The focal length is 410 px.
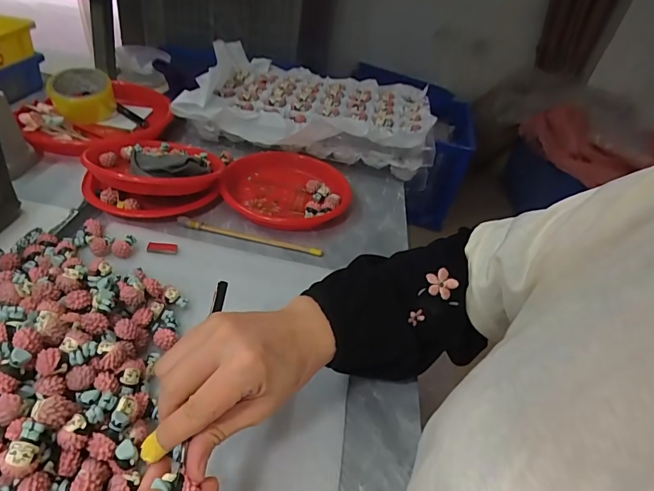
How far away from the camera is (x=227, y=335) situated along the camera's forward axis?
23.2 centimetres

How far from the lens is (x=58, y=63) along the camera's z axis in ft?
3.419

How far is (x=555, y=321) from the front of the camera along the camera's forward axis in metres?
0.241

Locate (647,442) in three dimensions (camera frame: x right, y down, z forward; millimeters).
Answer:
(116, 72, 162)

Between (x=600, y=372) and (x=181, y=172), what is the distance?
0.456 metres

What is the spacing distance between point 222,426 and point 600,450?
182 millimetres

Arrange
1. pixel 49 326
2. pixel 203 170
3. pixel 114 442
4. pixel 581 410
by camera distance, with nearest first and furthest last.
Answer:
1. pixel 581 410
2. pixel 114 442
3. pixel 49 326
4. pixel 203 170

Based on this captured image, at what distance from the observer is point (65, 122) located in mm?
608

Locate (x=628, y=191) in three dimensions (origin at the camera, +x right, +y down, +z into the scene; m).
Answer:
(0.168, -0.030, 0.250)

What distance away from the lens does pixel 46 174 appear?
1.765 ft

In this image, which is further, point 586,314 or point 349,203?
point 349,203

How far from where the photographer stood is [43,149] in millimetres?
566

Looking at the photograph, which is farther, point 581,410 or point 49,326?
point 49,326

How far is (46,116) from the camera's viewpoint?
623 millimetres

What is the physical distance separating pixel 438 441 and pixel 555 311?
0.101 meters

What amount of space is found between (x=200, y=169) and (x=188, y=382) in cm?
35.0

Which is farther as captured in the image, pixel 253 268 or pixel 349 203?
pixel 349 203

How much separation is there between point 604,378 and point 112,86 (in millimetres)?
788

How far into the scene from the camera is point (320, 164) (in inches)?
24.83

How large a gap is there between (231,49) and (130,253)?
0.524 m

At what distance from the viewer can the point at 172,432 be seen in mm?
220

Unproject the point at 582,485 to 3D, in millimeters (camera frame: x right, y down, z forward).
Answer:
(100, 95, 174)

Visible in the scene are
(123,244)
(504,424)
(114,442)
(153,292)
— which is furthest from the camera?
(123,244)
